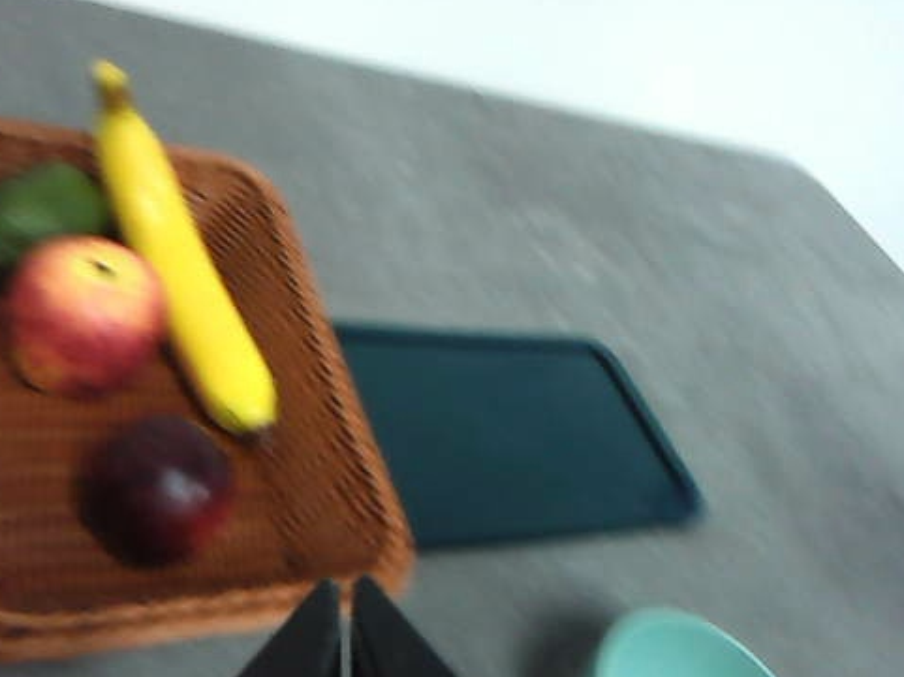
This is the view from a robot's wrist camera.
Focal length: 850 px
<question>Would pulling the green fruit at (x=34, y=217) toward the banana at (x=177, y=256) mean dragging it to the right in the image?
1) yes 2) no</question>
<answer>1)</answer>
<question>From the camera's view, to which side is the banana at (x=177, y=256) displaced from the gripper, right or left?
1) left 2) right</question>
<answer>1)</answer>
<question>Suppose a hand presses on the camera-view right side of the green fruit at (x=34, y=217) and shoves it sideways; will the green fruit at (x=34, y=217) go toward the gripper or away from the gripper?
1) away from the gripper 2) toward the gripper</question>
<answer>1)</answer>
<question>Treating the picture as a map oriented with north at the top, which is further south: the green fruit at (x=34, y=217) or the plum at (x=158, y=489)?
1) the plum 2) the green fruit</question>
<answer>1)</answer>
